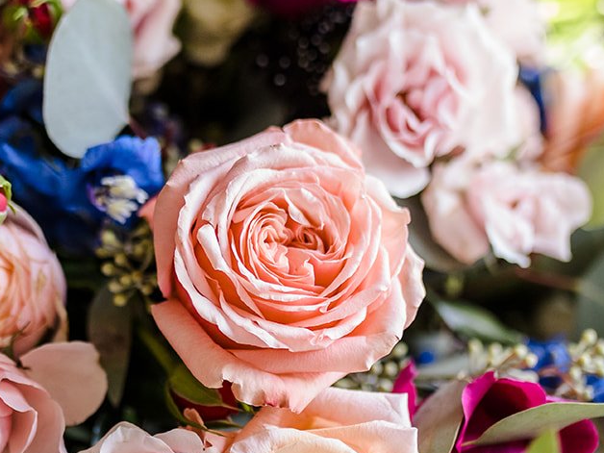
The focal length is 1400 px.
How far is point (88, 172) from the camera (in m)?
0.371
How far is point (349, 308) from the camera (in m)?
0.316
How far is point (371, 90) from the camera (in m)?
0.390
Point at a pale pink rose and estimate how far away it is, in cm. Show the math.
Pixel: (282, 264)
Edge pixels: (257, 136), (307, 403)
Apparent size = √((307 - 257)² + (403 - 136)²) = 272 px
Real size ≈ 6.2 cm
Depth = focal length × real size / apparent size = 1400 × 6.2 / 272 = 31.9 cm
